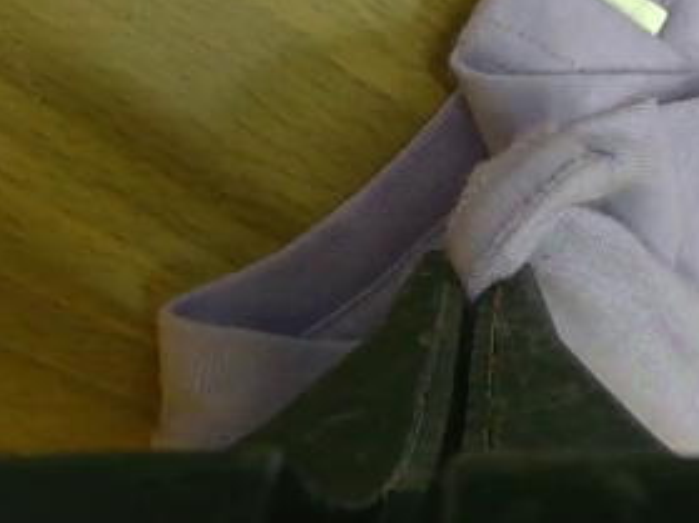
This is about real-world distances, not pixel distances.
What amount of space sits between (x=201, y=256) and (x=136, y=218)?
0.041 ft

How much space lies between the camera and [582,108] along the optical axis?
17.5 cm

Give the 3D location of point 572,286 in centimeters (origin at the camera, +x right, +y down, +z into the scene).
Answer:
(3.8, 0.4, 16.6)

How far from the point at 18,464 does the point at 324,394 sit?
0.189ft

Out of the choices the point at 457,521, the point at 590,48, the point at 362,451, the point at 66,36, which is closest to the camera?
the point at 457,521

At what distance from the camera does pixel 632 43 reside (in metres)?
0.18

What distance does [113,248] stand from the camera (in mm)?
164

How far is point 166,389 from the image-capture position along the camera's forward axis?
6.74 inches

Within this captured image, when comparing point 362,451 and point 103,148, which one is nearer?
point 362,451

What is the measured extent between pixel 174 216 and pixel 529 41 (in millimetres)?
68

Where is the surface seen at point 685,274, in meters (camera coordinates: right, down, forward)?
(0.072, 0.003, 0.203)

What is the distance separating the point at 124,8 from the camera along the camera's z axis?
15.4cm

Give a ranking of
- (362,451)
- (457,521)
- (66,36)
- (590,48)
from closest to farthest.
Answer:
(457,521)
(362,451)
(66,36)
(590,48)

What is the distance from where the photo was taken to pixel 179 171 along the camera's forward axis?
0.539 feet

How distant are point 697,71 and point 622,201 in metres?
0.03

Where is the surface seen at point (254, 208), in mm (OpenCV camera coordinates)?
(-16, -9, 170)

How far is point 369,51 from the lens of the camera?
0.556 ft

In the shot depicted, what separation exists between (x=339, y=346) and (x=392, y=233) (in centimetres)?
2.2

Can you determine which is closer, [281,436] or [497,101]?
[281,436]

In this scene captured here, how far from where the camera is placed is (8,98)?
15.3 centimetres

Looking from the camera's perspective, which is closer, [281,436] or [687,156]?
[281,436]

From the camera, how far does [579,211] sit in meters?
0.16

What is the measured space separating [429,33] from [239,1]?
34 mm
